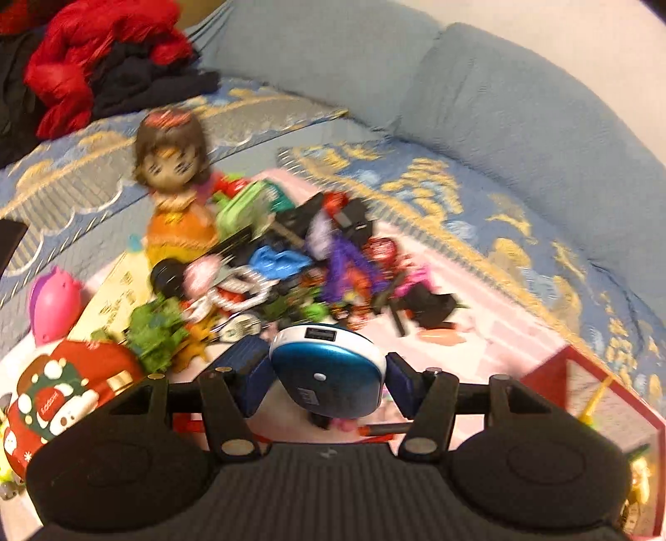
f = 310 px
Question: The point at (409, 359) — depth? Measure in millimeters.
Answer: From where the picture was taken, the point at (409, 359) is about 322 millimeters away.

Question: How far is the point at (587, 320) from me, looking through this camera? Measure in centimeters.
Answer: Measured from the camera, the point at (587, 320) is 45.8 centimeters away.

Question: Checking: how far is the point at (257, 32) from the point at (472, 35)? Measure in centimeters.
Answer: The actual distance between the point at (257, 32) and the point at (472, 35) is close to 76.8 centimeters.

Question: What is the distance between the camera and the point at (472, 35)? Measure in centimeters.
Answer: In camera coordinates, the point at (472, 35) has a depth of 67.5 centimeters.

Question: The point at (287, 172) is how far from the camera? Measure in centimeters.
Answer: Measured from the camera, the point at (287, 172) is 51.5 centimeters away.

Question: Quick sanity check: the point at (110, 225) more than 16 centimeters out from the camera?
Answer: yes

